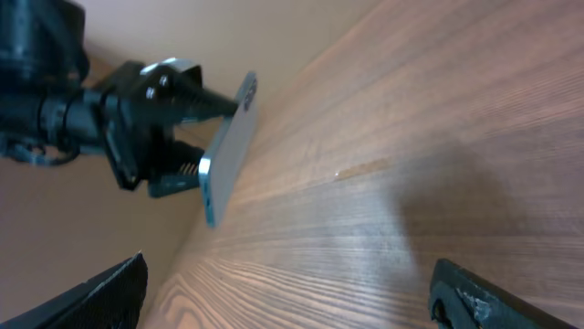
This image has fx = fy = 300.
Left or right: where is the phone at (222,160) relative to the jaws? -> Left
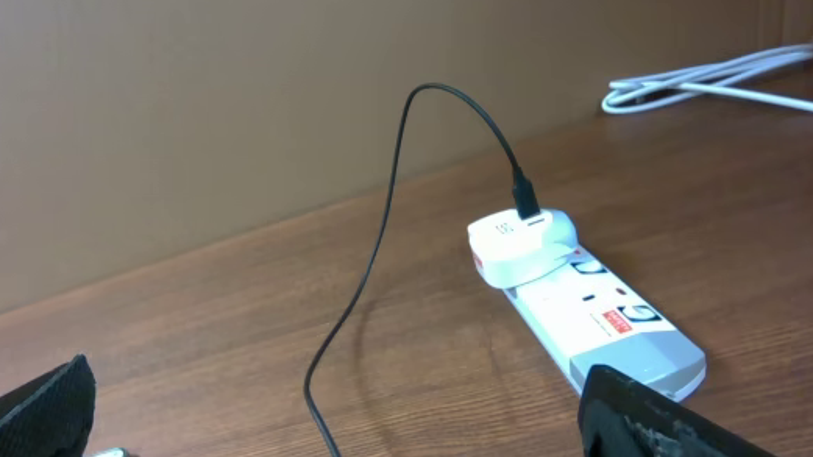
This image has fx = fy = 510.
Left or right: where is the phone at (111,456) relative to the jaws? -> Left
